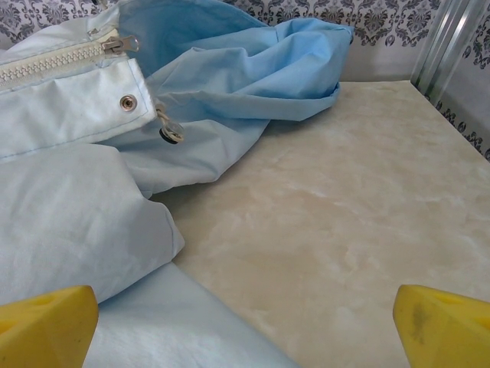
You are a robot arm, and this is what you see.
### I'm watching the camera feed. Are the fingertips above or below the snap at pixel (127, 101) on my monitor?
The fingertips appear below the snap at pixel (127, 101) in the photo.

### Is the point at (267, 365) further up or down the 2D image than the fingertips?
In the 2D image, the point at (267, 365) appears further down.

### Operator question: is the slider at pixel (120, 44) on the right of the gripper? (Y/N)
N

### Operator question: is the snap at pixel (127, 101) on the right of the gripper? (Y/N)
N

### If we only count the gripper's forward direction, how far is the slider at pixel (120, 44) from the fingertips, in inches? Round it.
The axial distance from the jaws to the slider at pixel (120, 44) is 6 inches.

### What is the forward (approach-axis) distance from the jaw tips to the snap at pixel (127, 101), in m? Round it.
The axial distance from the jaws to the snap at pixel (127, 101) is 0.14 meters.

